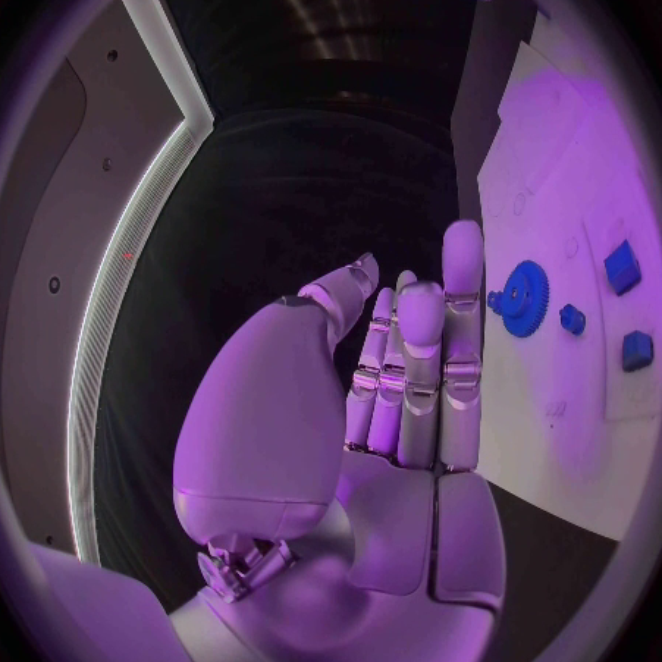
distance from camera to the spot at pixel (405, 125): 72.4 cm
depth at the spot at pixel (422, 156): 70.1 cm
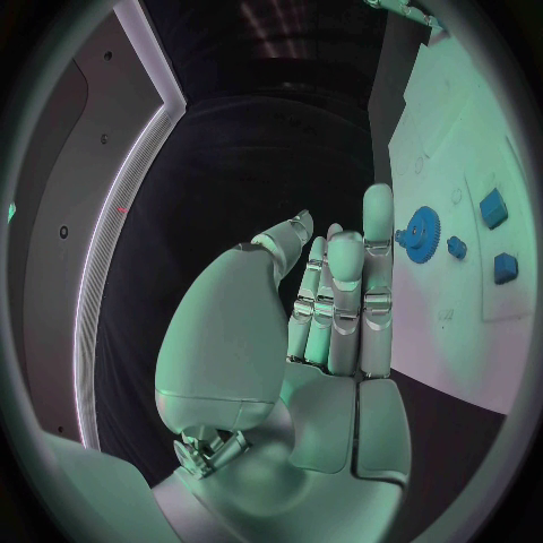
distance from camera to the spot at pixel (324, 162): 67.9 cm
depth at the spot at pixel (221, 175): 76.4 cm
